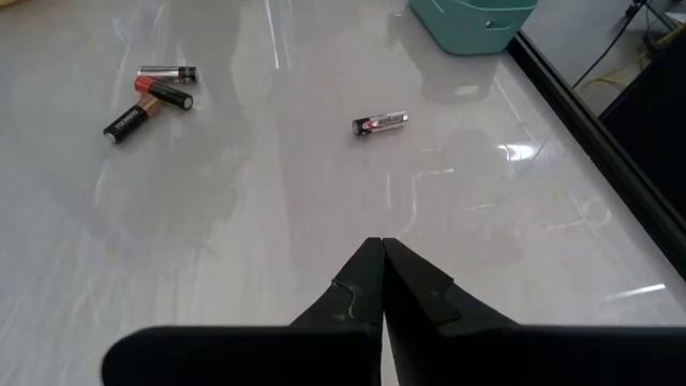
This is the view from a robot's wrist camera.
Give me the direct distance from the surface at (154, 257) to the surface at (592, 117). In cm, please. 39.4 cm
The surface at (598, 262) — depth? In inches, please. 10.2 in
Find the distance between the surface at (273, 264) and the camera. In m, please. 0.229 m
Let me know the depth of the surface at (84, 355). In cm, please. 18.7 cm
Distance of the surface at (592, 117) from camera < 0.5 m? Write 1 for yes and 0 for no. 1
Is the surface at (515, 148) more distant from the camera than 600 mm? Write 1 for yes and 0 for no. 0
